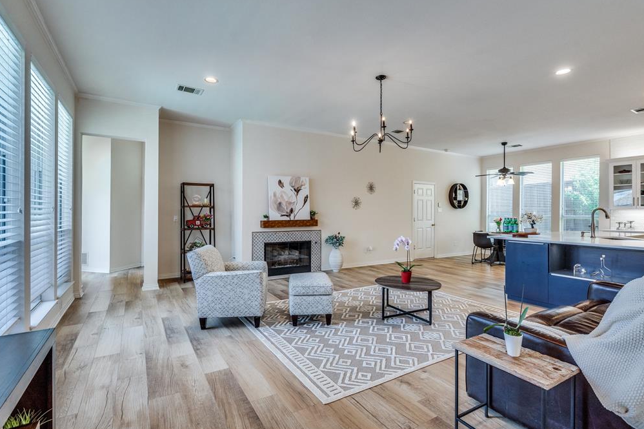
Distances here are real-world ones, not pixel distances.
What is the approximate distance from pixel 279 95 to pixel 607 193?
7130 mm

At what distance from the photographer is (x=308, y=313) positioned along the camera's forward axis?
332 centimetres

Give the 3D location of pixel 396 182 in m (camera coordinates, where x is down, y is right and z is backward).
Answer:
(-0.76, 1.76, -7.45)

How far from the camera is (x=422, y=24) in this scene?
104 inches

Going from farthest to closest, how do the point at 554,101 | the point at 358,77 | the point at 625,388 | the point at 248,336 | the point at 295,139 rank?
the point at 295,139 > the point at 554,101 > the point at 358,77 > the point at 248,336 > the point at 625,388

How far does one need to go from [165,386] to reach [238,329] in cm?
112

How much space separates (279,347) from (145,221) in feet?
10.5

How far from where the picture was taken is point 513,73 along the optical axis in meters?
3.59

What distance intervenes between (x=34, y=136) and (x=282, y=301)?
10.4 feet

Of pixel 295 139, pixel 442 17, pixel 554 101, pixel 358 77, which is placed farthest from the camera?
pixel 295 139

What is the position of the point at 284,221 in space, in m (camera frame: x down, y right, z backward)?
(0.12, -0.68, -5.76)

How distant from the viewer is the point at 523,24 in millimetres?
2627

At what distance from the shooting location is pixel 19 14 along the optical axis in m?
2.30

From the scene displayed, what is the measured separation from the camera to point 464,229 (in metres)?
8.91

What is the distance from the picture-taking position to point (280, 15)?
2.55 meters

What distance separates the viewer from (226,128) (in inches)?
240

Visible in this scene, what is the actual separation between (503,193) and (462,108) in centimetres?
484

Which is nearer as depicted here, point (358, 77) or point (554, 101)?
point (358, 77)

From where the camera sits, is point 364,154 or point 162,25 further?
point 364,154

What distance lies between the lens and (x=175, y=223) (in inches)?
225

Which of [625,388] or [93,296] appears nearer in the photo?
[625,388]

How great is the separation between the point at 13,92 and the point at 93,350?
85.0 inches

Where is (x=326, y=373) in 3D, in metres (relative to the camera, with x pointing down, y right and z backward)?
(1.21, 0.04, -2.42)
